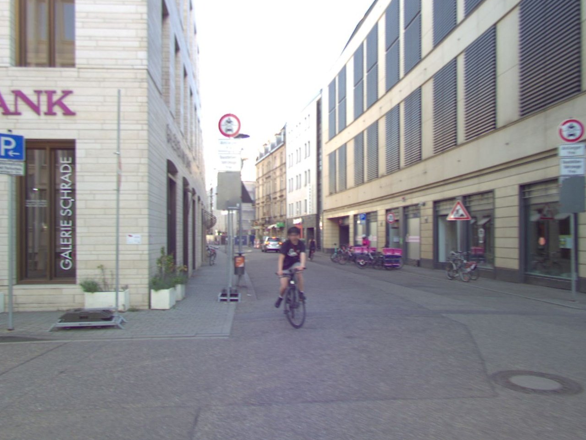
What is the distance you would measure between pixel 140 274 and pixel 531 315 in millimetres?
7803

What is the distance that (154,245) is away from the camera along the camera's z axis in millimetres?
10264

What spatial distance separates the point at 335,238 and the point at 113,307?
128 feet

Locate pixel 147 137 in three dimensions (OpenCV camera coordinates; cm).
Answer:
(-310, -171, 969)

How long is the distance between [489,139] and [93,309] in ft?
52.9

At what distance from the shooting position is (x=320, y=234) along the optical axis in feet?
160

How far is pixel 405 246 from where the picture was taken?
92.4ft

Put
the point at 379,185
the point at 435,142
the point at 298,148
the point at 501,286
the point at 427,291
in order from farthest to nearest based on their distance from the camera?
the point at 298,148 → the point at 379,185 → the point at 435,142 → the point at 501,286 → the point at 427,291

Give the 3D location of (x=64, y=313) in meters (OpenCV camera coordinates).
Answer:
(-4.73, 1.88, 9.20)

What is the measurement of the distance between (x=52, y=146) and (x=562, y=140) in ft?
46.9

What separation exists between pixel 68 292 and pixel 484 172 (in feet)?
54.1

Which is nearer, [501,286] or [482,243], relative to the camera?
[501,286]

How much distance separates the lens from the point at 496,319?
8336 mm

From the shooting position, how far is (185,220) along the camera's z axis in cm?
1737

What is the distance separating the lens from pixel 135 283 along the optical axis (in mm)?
9448

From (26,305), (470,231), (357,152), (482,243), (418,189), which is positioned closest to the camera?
(26,305)

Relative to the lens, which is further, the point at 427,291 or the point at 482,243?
the point at 482,243

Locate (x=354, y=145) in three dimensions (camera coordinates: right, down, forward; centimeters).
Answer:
(512, -600, 3851)

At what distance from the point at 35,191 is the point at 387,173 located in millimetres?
22882

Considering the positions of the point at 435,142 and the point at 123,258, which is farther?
the point at 435,142

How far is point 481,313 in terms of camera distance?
8.88m

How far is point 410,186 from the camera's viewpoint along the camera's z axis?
1068 inches

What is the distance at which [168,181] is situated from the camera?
12.5 meters
